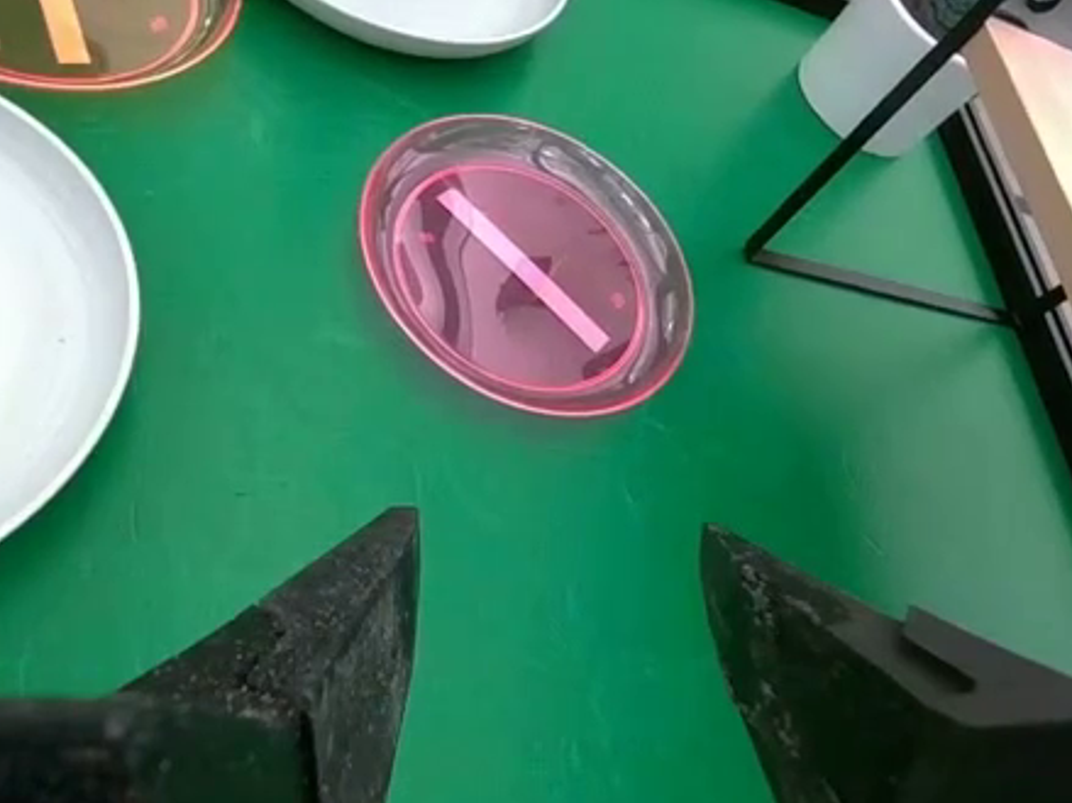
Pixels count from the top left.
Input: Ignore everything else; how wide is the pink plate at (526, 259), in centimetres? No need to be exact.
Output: around 15 cm
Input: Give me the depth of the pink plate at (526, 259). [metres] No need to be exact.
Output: around 0.35 m
